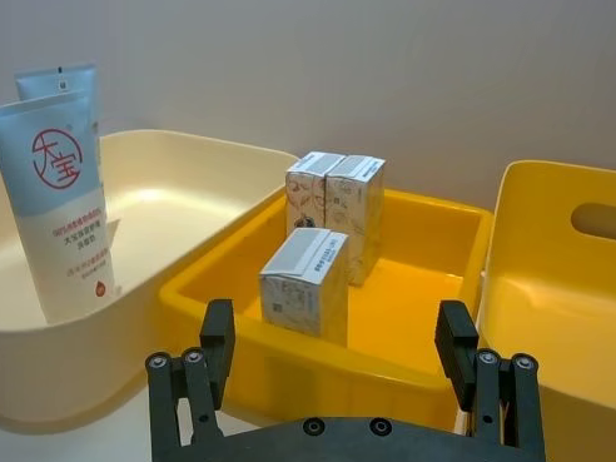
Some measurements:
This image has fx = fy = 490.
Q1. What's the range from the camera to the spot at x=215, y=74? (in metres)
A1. Somewhere near 0.534 metres.

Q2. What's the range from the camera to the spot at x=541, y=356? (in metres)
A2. Somewhere near 0.377 metres.

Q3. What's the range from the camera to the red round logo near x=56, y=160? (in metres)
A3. Somewhere near 0.306 metres.

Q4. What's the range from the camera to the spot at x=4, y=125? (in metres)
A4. Somewhere near 0.277 metres.

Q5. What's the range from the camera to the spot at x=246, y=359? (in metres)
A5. Somewhere near 0.286 metres.

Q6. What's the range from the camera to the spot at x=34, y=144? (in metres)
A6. Somewhere near 0.292 metres.

